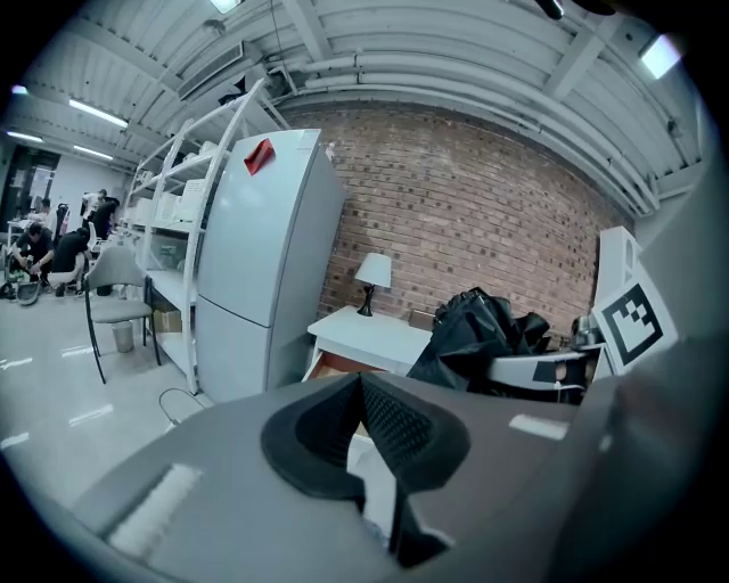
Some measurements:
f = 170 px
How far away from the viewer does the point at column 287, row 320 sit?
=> 792 millimeters.
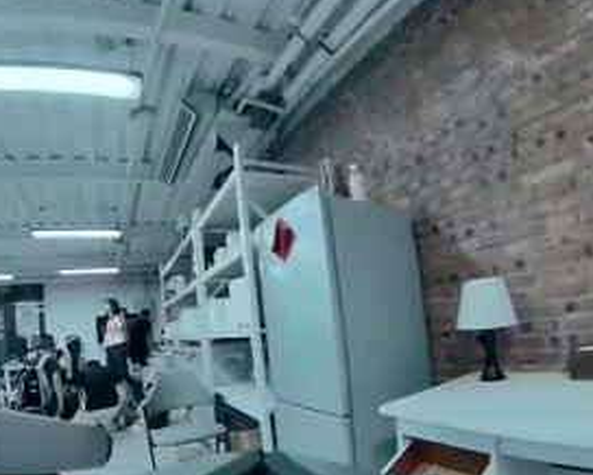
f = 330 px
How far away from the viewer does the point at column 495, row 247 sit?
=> 1230 millimeters.
